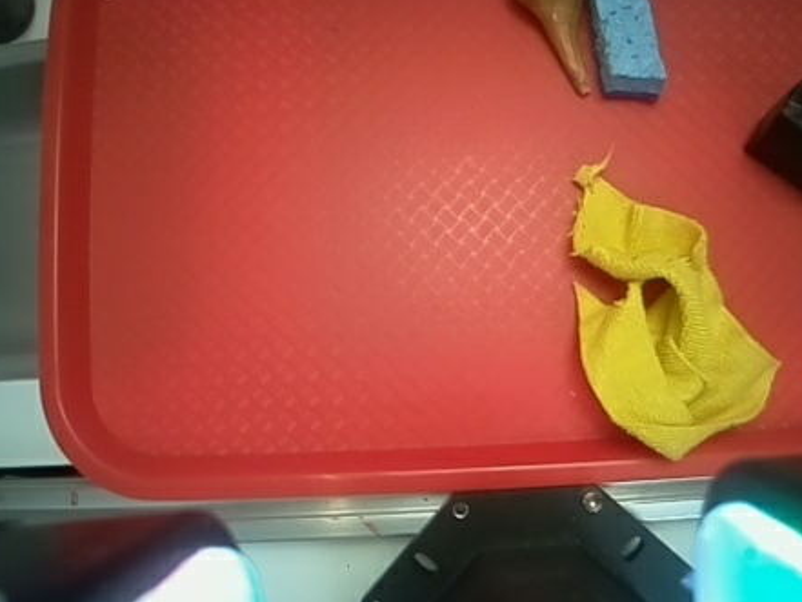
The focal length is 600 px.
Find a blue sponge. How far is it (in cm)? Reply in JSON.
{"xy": [622, 24], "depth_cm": 28.1}
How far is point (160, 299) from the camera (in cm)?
28.6
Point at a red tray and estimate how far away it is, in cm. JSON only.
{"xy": [297, 255], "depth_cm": 28.9}
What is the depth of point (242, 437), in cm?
28.3
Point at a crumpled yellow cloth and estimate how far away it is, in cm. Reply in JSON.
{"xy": [662, 317], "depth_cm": 26.6}
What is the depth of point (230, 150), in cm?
29.2
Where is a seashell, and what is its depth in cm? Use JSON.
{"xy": [553, 2], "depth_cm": 28.6}
